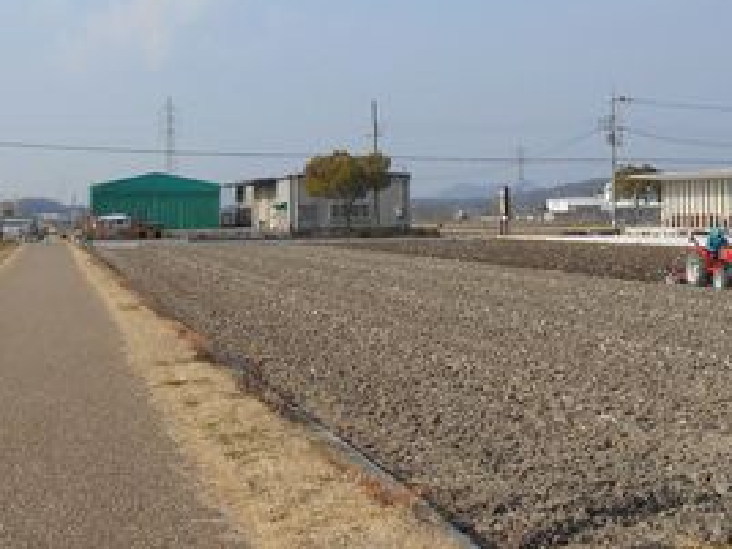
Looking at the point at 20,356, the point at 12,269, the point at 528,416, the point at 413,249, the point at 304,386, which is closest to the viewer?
the point at 528,416

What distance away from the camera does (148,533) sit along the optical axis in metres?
9.07

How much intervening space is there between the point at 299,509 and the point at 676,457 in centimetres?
344

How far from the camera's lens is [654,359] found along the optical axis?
64.1ft

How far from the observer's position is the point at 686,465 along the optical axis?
11.3 meters

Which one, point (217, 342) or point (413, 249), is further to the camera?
point (413, 249)

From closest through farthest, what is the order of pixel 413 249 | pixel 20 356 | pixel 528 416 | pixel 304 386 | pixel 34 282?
pixel 528 416
pixel 304 386
pixel 20 356
pixel 34 282
pixel 413 249

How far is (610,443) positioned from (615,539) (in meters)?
3.70

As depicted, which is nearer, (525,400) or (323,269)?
(525,400)

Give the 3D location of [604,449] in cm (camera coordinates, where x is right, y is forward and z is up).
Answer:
(193, 1215, -140)

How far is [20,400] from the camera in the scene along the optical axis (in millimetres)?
15997

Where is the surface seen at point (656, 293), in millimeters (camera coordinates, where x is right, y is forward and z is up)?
(6753, 34655, -432)

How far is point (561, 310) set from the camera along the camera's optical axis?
29722 mm

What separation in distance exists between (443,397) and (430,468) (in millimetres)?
4568

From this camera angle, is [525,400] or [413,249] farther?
[413,249]

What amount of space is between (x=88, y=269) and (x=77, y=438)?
143ft

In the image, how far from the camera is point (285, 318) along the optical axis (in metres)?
29.0

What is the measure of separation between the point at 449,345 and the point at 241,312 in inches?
373

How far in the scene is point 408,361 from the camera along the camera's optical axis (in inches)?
787

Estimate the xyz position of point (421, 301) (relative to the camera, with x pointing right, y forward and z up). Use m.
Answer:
(1.24, 32.98, -0.59)

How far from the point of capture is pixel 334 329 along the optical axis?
26024 mm

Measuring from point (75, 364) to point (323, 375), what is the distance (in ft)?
11.9

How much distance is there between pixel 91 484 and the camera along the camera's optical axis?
425 inches
